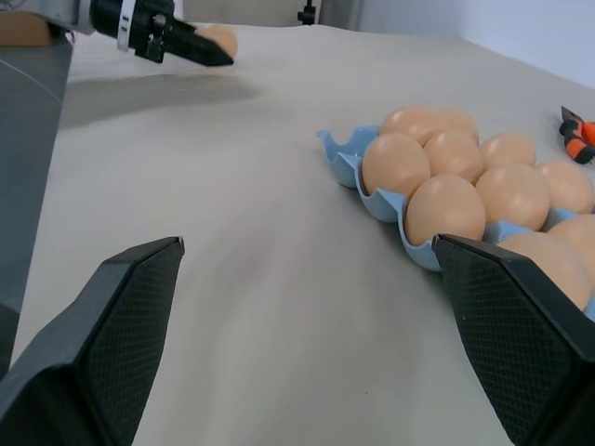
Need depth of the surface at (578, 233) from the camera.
The depth is 0.19 m.
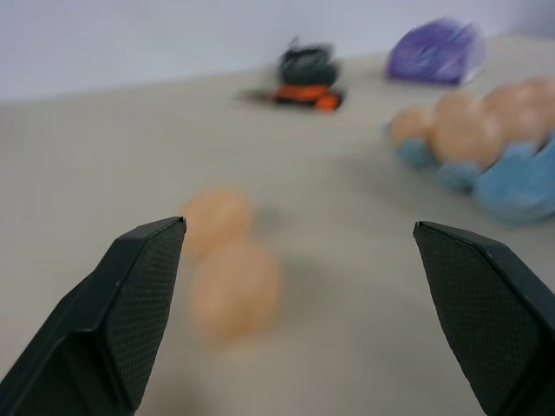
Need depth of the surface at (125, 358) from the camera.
The depth is 0.06 m.
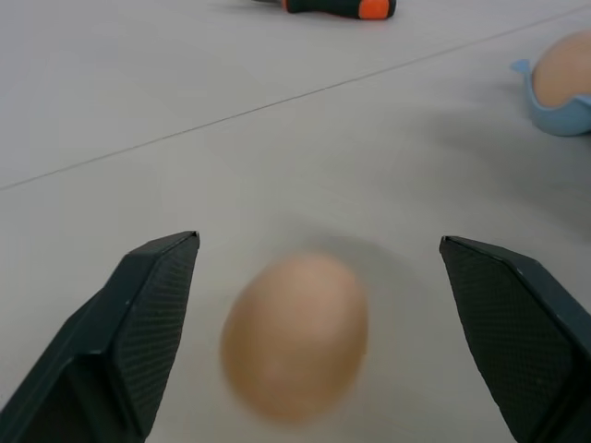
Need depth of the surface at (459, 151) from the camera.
The depth is 0.19 m.
